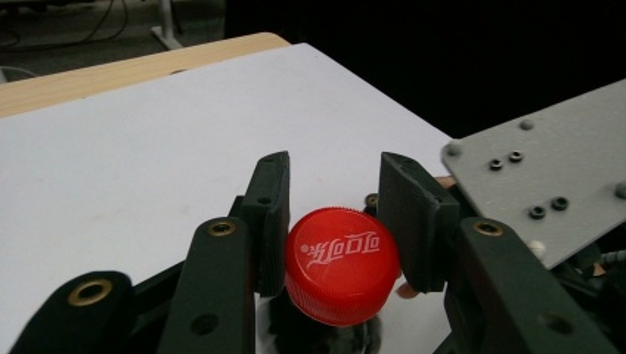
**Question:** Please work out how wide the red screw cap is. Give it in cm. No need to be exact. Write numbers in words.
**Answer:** Three centimetres.

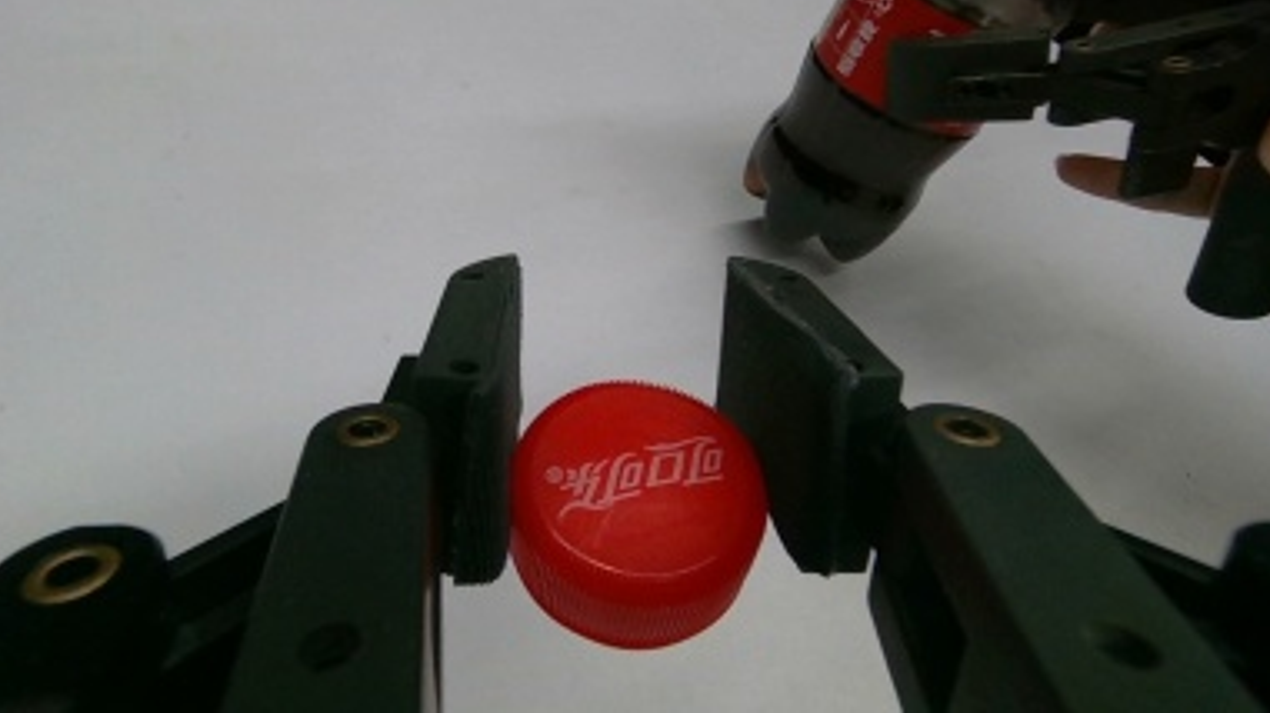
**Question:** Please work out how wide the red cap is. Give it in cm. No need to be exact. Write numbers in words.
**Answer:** Three centimetres.

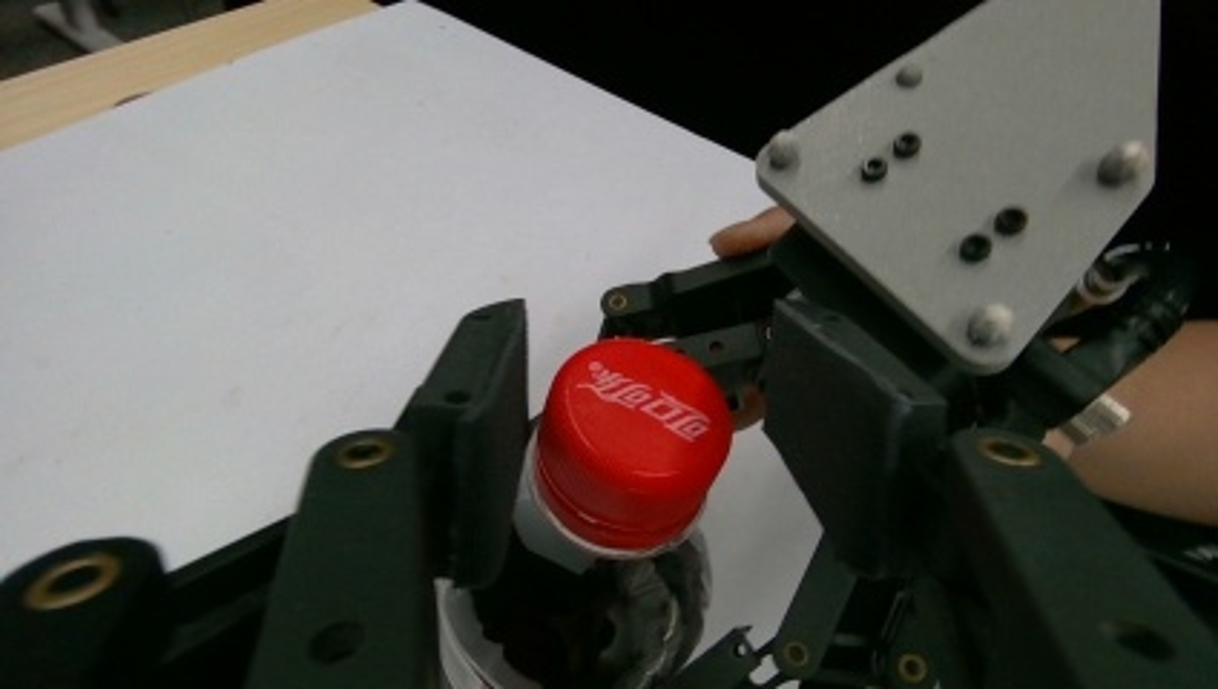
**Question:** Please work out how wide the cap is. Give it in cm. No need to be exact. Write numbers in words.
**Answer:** Three centimetres.

